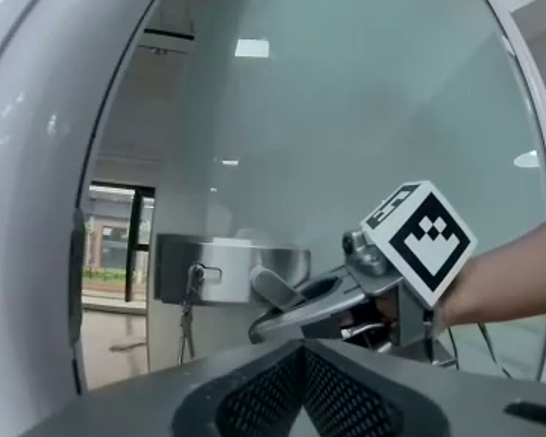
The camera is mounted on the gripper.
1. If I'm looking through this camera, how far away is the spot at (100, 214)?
10.4 feet.
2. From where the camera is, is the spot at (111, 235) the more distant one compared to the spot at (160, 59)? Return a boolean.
True
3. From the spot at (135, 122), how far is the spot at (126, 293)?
8.3 feet.
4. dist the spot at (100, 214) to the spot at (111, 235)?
1.2 feet.
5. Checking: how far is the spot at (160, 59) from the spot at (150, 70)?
0.9 feet.
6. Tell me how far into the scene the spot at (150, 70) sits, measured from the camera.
9.2 feet.
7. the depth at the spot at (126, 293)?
10.3 feet.
